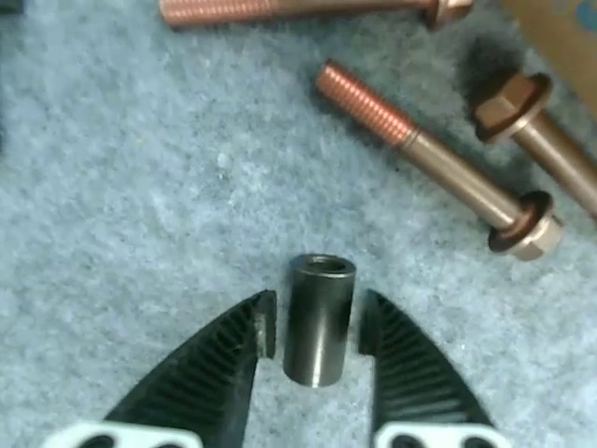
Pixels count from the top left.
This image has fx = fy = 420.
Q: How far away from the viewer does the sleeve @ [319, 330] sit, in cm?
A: 11.2 centimeters.
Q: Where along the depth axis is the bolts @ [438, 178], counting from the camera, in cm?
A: 11.0 centimeters.
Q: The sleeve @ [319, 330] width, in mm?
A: 17 millimeters.
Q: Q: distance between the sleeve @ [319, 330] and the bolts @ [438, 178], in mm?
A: 51 millimeters.
